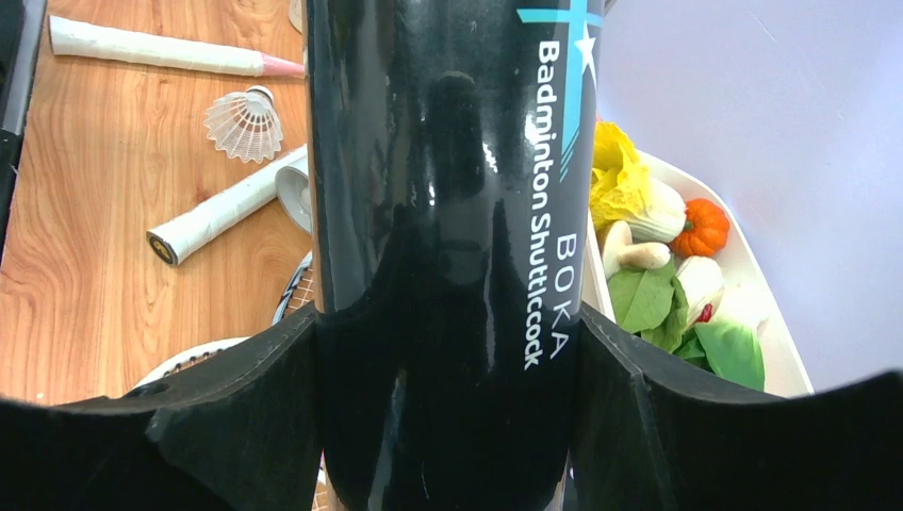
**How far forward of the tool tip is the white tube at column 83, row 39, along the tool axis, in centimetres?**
approx. 29.9 cm

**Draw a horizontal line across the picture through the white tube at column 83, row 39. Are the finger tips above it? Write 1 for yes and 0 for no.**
0

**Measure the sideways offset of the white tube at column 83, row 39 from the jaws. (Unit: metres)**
0.301 m left

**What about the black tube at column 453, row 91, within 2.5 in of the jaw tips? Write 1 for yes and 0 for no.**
0

